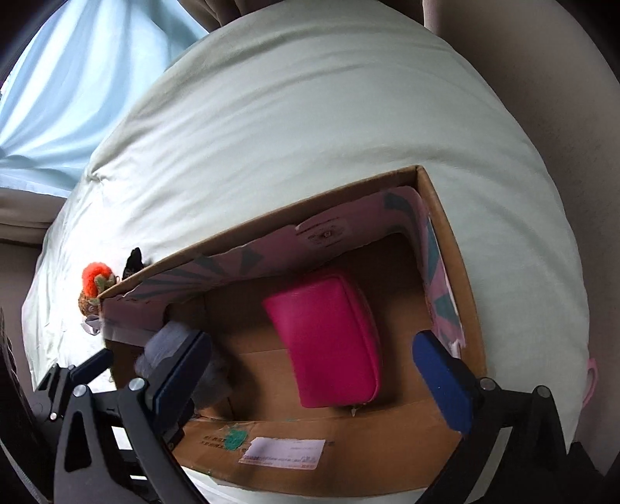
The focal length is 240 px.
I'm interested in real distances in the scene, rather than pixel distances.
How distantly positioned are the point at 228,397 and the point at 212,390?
0.040 metres

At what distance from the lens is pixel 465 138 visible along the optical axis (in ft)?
0.542

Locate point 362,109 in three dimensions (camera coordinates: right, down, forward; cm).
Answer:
(5.5, -16.3, 20.4)

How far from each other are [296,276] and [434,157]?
0.167 m

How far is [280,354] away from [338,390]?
3.00 inches

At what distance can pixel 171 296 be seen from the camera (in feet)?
0.704

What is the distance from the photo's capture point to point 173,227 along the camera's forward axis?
27.8 cm

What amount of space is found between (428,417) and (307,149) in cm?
26.1

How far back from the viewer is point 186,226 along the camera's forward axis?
26.9 centimetres

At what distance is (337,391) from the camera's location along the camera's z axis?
14.8 centimetres

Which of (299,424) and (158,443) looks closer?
(158,443)

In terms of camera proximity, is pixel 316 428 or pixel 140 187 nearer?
pixel 316 428

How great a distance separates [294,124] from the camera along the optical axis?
0.752 ft

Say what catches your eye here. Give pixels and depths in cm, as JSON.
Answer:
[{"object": "pink pouch", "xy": [329, 341], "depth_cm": 15.3}, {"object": "box", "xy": [271, 216], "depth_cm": 11.1}]

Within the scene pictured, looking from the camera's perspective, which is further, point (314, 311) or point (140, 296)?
point (140, 296)

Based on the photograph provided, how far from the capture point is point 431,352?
0.090 meters

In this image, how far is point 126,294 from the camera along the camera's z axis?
180 mm

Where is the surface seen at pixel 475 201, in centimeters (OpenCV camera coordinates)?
(14.3, -5.6, 16.2)
